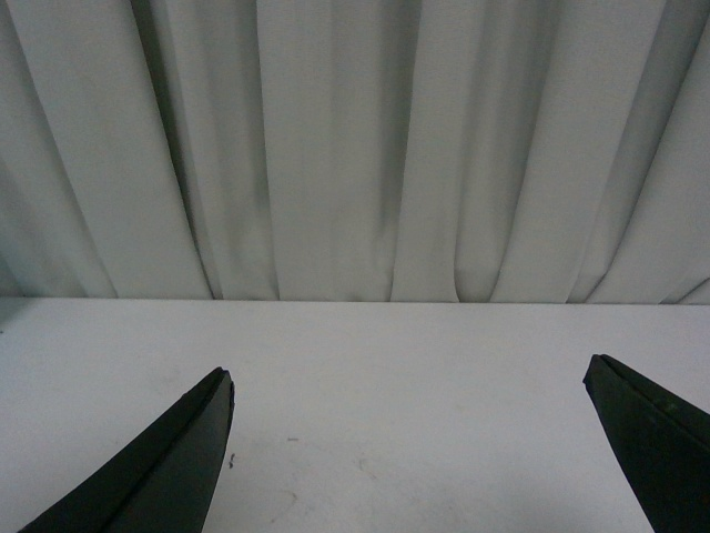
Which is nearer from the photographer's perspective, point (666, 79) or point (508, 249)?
point (666, 79)

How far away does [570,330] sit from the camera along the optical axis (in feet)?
1.770

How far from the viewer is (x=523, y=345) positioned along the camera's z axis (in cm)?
51.3

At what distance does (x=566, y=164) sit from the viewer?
1.439ft

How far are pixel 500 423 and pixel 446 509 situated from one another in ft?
0.351

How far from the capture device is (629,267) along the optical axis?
0.532 metres

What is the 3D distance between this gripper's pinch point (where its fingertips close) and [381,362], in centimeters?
39.6

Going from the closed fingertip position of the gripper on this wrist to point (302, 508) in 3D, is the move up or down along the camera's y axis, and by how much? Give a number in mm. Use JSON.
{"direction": "down", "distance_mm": 162}

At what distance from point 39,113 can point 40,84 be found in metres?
0.042

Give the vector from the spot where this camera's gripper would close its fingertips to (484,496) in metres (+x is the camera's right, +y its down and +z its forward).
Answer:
(0.096, 0.158, 0.252)

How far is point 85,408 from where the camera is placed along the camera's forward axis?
0.430m

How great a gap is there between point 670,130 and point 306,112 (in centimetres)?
35.5

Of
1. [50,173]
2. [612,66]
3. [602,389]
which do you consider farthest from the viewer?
[50,173]

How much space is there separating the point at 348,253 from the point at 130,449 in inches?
18.23

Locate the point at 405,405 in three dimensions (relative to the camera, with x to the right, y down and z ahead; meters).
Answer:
(0.049, 0.132, 0.435)

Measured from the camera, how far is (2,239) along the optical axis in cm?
53.7

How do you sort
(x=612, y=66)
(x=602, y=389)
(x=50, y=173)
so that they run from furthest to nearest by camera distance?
(x=50, y=173) → (x=612, y=66) → (x=602, y=389)

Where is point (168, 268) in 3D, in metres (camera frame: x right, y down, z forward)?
(-0.235, -0.005, 0.553)

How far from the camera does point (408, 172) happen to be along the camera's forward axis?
457 millimetres

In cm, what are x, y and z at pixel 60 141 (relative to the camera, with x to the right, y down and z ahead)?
(-30.1, -13.3, 44.6)

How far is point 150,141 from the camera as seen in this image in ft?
1.473

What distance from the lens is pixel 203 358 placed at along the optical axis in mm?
491

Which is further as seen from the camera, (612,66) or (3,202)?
(3,202)

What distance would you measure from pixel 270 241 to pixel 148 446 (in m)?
0.464

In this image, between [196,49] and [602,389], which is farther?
[196,49]

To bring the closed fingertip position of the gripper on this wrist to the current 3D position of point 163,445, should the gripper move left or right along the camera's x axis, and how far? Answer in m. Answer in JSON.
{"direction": "left", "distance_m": 0.041}

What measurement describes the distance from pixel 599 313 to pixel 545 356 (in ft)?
0.429
